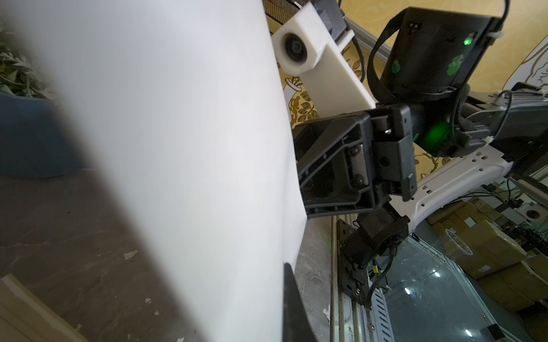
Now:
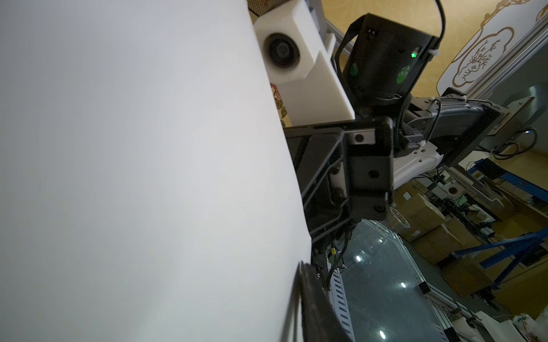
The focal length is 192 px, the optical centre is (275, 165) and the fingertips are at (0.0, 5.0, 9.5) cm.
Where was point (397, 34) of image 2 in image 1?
[445, 23]
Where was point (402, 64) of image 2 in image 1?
[453, 54]
